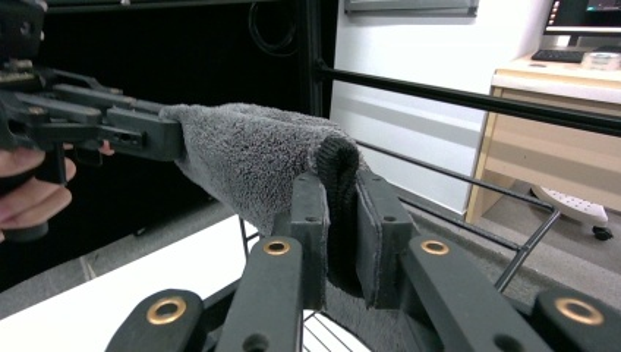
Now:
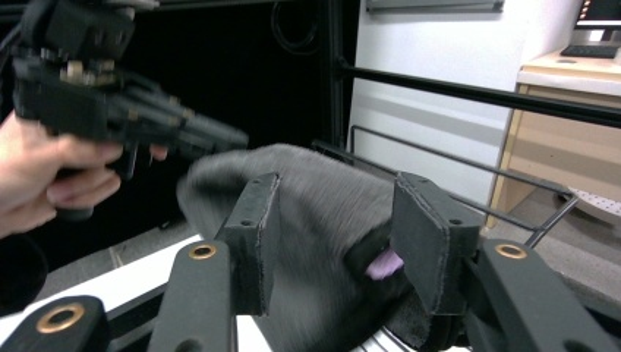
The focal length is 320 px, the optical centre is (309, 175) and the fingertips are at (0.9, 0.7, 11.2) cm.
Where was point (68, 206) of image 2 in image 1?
[11, 227]
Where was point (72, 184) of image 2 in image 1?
[9, 202]
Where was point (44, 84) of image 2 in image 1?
out of view
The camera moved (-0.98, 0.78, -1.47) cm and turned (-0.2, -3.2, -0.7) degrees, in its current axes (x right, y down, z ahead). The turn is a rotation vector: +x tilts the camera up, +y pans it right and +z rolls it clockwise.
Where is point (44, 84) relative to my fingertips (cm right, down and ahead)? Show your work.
In image 1: out of view, so can't triangulate
Estimated depth ~ 17.8 cm
Right of the camera ~ -14.9 cm
Down from the camera ~ -5.1 cm
Offset = (right, down, depth) - fingertips = (-14.9, -5.1, 17.8) - (0.9, 0.7, 11.2) = (-15.8, -5.8, 6.6) cm
Between the fingers? no
